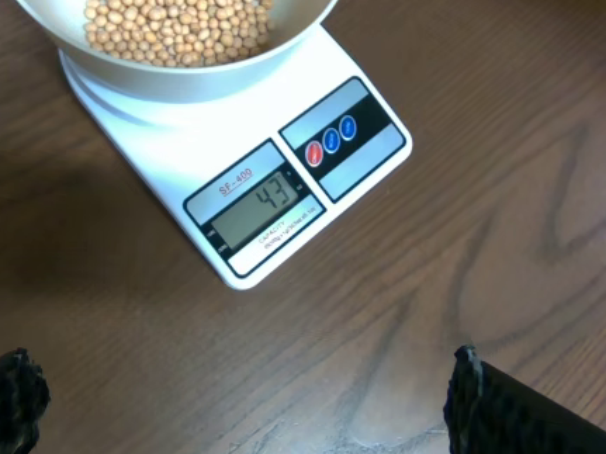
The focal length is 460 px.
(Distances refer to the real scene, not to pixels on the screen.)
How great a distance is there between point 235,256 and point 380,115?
131mm

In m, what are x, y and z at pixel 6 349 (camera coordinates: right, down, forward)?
(-0.161, 0.067, 0.231)

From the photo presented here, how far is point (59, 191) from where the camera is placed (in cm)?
25.7

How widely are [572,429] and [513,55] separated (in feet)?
1.155

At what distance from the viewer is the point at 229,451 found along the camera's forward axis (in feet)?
0.818

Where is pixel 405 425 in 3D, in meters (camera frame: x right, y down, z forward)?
(0.059, 0.117, 0.278)

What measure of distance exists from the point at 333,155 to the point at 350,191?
0.025 meters

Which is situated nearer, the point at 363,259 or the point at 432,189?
the point at 363,259

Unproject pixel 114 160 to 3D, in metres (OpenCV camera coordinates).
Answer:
(-0.116, -0.041, 0.269)

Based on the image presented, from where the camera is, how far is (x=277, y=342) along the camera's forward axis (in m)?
0.270

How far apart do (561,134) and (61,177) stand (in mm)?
349

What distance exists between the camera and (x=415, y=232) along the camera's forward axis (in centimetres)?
30.8

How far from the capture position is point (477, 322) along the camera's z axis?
0.304 meters

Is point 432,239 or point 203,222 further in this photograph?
point 432,239

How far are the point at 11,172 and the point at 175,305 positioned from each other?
126 mm

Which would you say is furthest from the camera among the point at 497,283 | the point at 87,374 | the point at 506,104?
the point at 506,104

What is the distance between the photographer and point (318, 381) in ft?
0.888

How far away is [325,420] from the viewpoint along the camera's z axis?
0.266 meters

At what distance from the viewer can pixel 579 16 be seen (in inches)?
15.31

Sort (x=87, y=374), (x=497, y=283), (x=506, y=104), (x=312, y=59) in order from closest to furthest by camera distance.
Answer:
(x=87, y=374) → (x=312, y=59) → (x=497, y=283) → (x=506, y=104)

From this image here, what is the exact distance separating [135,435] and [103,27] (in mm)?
224

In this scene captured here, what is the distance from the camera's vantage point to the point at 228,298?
268 millimetres

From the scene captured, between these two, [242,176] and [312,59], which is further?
[312,59]
